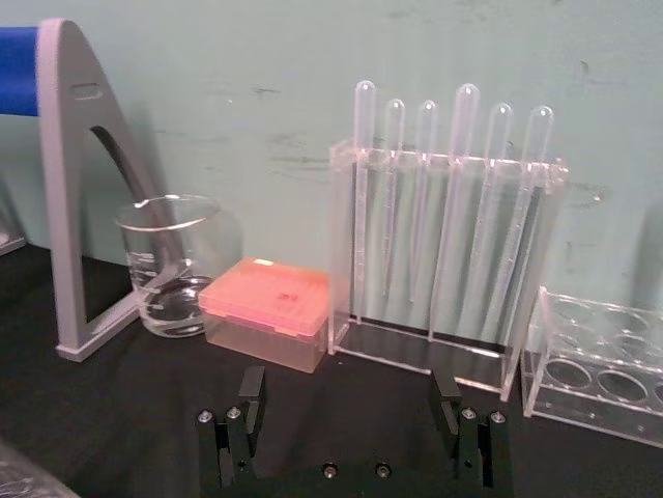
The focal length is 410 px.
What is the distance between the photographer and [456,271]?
14.53 inches

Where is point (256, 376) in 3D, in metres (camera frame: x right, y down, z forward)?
(-0.028, 0.049, 0.156)

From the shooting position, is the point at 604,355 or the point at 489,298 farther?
the point at 489,298

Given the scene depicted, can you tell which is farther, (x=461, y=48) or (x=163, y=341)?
(x=163, y=341)

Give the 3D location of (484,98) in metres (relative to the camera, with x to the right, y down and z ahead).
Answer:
(0.117, -0.113, 0.305)

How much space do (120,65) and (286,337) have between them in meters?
0.32

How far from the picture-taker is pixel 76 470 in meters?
0.27

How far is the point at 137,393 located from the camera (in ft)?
1.08

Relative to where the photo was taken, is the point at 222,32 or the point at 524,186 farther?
the point at 222,32

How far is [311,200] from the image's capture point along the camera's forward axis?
1.295 ft

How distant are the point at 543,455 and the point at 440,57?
0.968 ft

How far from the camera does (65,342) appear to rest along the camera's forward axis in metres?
0.36

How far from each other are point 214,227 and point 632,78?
1.114 ft

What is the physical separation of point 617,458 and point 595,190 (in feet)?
0.62

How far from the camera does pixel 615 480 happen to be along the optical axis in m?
0.26

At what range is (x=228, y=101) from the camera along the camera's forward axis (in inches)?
15.05

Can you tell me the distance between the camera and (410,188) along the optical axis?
353 millimetres

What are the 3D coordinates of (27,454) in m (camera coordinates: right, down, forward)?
(-0.209, 0.143, 0.281)

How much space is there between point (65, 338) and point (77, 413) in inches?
3.15

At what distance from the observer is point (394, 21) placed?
30.4 cm

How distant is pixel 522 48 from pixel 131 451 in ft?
1.29
